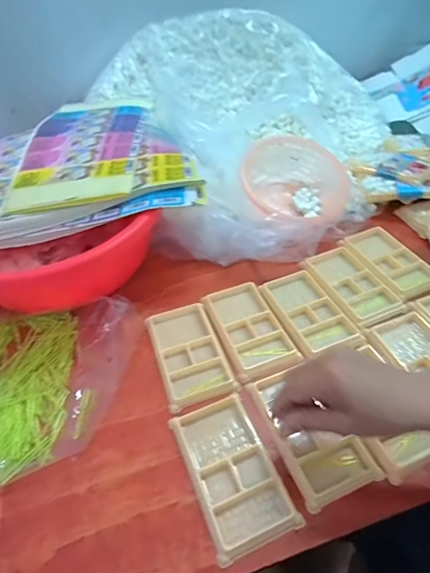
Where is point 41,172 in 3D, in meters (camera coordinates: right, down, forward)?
(-0.239, -0.158, 0.531)

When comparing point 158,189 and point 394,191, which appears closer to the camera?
point 158,189

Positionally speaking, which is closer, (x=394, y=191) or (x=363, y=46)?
(x=394, y=191)

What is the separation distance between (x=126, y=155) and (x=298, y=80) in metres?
0.442

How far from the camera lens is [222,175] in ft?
1.935

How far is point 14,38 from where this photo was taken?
74.6 centimetres

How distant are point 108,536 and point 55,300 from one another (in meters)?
0.261

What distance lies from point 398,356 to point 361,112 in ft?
1.723

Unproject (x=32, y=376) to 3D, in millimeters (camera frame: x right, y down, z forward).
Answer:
(-213, 105, 450)

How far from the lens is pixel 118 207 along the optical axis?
486mm

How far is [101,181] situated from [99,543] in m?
0.401

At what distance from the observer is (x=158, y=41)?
2.454ft

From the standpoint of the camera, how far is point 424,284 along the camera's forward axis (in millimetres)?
525

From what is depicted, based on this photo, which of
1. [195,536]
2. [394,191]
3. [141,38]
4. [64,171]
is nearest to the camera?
[195,536]

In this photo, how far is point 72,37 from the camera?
2.541 feet

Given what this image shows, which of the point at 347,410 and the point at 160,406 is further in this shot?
the point at 160,406

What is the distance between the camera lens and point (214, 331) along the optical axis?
0.485 m

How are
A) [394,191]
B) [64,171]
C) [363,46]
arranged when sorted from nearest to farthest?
[64,171]
[394,191]
[363,46]

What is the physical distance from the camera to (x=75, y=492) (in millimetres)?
366

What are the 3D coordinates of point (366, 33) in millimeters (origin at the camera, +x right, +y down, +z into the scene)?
(402, -672, 1020)

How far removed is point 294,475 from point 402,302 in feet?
0.893

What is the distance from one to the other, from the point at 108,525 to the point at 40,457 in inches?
3.89

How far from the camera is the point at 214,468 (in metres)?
0.371
